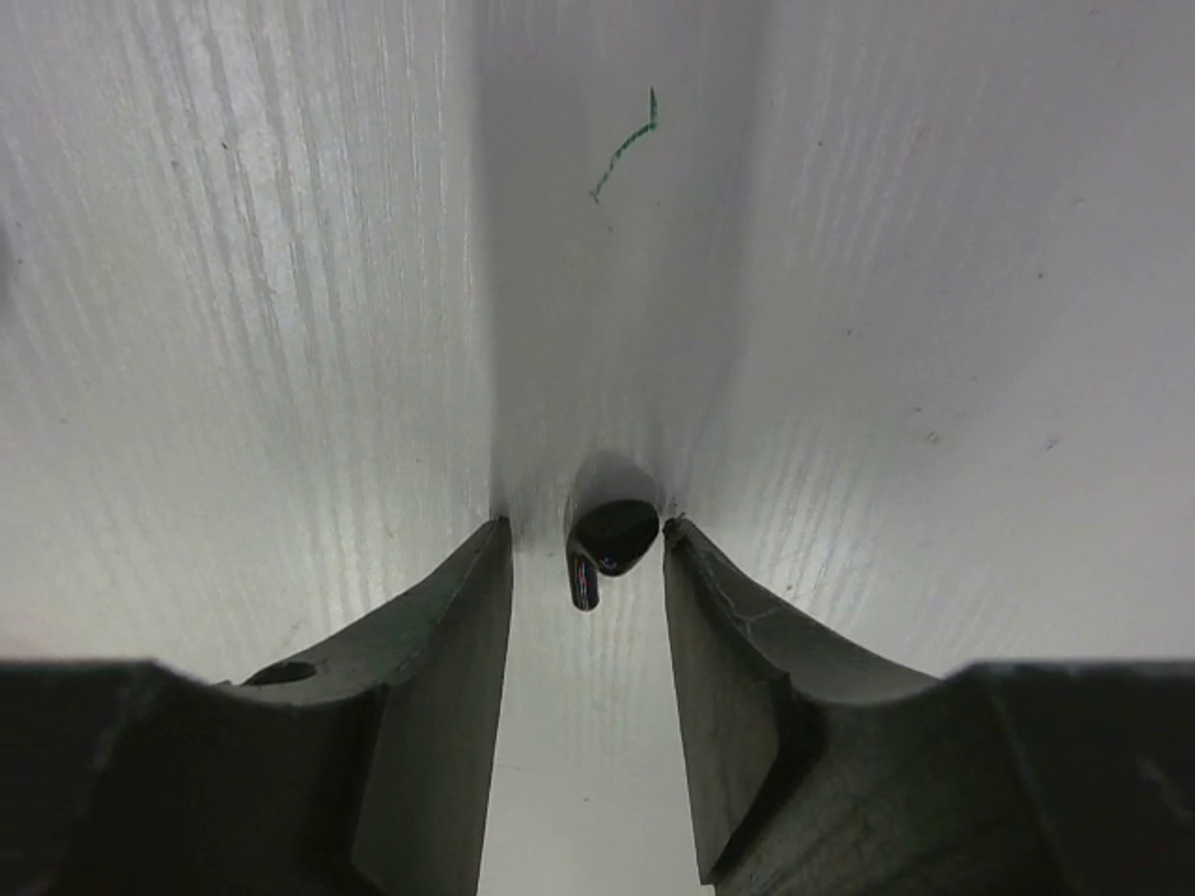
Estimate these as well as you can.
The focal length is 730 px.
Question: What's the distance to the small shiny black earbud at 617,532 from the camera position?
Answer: 14.4 cm

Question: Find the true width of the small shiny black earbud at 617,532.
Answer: 1.4 cm

